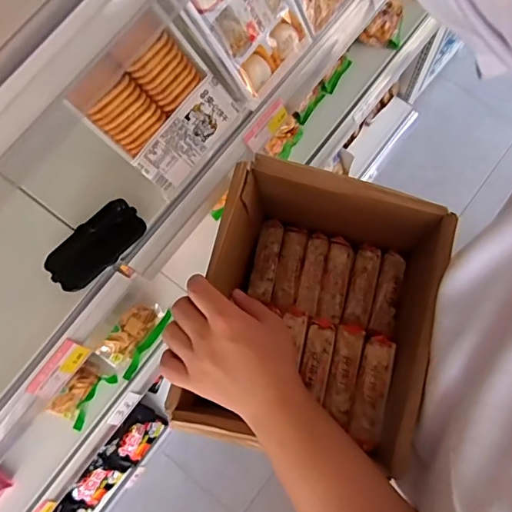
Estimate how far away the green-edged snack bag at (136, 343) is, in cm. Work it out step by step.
Opposite edges: (156, 305), (106, 382)
Real span ≈ 17.6 cm
Span in pixels = √((156 - 106)² + (382 - 305)²) = 92 px
Focal length ≈ 470 px
Distance = focal length · real span / span in pixels = 470 · 17.6 / 92 = 89.9 cm
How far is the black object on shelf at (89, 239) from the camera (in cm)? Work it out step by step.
Opposite edges: (51, 280), (137, 211)
Real span ≈ 12.3 cm
Span in pixels = √((137 - 51)² + (280 - 211)²) = 110 px
Distance = focal length · real span / span in pixels = 470 · 12.3 / 110 = 52.6 cm
